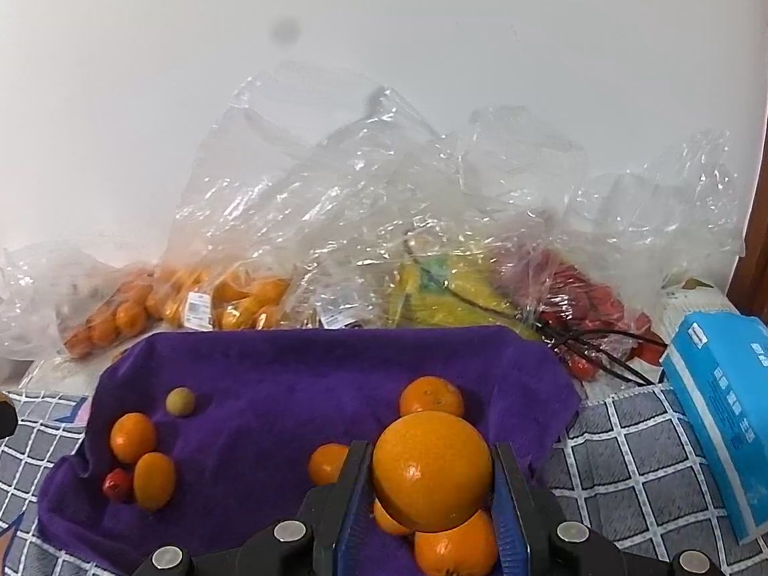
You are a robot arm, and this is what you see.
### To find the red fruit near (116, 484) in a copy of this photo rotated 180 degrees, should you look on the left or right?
right

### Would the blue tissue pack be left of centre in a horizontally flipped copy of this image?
yes

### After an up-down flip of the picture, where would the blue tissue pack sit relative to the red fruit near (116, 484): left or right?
right

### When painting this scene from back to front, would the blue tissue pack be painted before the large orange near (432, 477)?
yes

